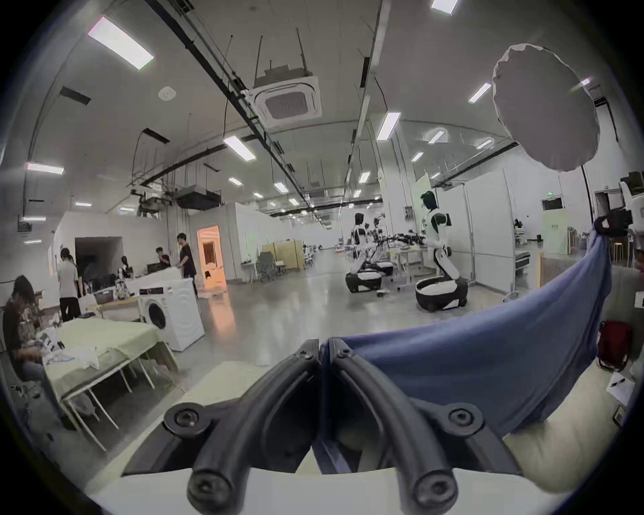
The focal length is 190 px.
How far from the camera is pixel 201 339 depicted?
220.3 centimetres

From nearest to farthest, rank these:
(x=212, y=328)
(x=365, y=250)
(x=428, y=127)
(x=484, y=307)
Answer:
(x=484, y=307)
(x=212, y=328)
(x=365, y=250)
(x=428, y=127)

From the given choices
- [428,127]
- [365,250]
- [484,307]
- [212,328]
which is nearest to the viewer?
[484,307]

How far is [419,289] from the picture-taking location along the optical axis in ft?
7.933

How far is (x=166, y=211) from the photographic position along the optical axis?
5.891 metres

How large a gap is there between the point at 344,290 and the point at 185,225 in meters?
6.744

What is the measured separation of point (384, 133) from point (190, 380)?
215.43 inches

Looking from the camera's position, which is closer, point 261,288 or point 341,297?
point 341,297

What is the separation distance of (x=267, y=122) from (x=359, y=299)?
11.707ft

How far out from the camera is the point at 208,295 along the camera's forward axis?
197.73 inches

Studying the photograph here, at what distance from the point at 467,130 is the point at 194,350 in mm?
10319

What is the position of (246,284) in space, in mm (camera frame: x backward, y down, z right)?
(-6309, 932, -2653)

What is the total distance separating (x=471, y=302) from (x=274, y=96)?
160.28 inches

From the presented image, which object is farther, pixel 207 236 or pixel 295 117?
pixel 207 236

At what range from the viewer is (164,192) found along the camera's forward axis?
5.116 m

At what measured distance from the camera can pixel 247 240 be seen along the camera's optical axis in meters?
7.019

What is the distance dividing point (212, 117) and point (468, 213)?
20.911 feet

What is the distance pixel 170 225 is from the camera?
5.920m

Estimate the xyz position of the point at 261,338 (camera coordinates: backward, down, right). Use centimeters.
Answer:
(-225.0, 103.9, -78.4)

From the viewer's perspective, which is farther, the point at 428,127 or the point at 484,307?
the point at 428,127

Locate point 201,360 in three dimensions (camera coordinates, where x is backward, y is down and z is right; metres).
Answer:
(-1.632, 1.136, -1.336)

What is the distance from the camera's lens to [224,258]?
665.5 cm

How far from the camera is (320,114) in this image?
8.867 ft
